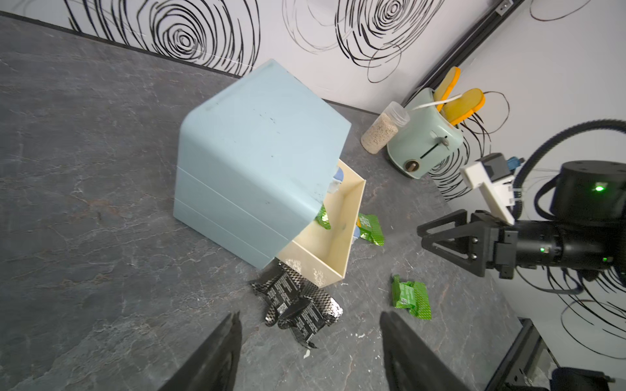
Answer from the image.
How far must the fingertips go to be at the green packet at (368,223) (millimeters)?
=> 372 millimeters
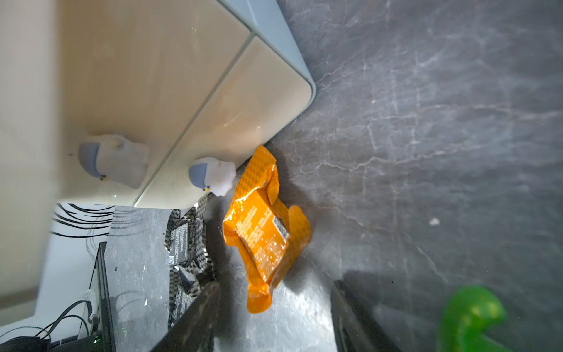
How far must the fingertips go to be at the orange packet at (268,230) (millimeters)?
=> 27 millimeters
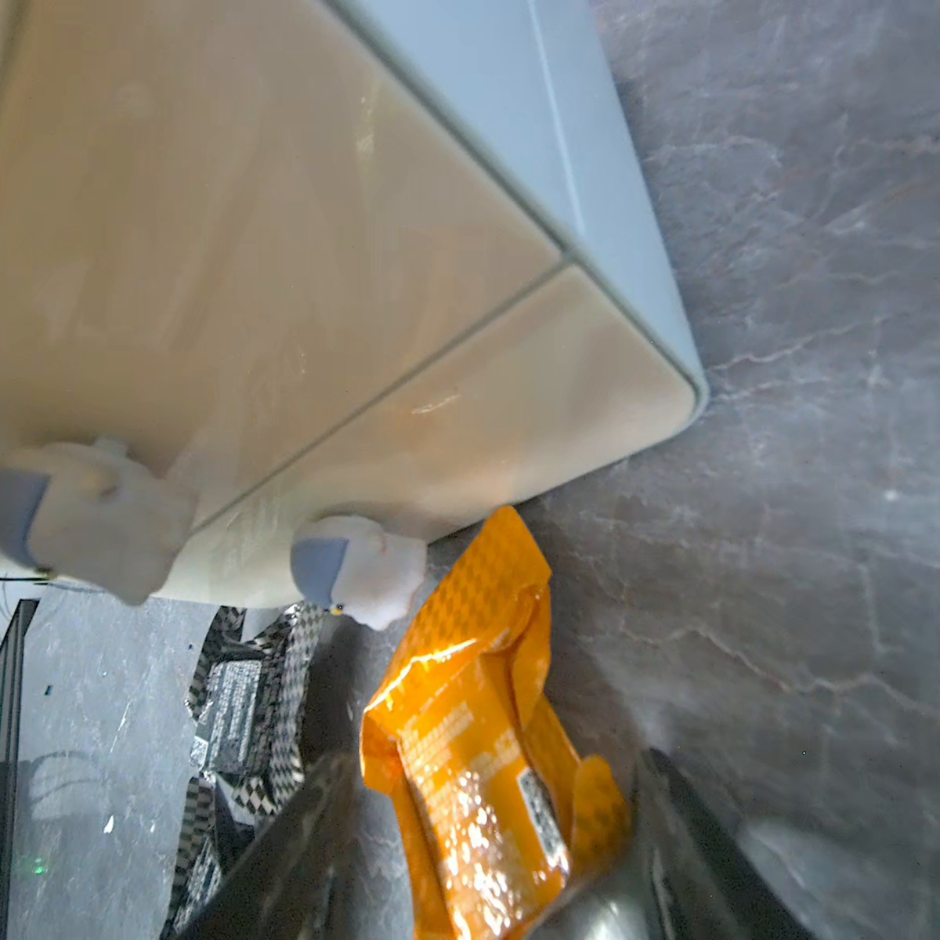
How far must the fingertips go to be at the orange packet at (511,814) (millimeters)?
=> 9 millimeters
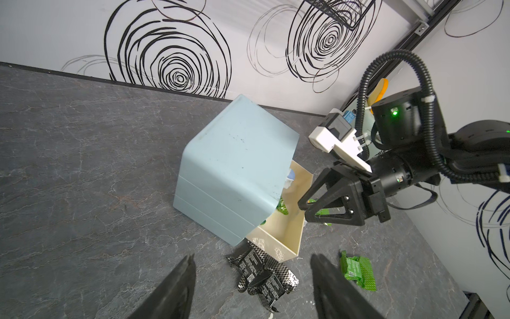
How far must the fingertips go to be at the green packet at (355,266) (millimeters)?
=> 419 millimeters
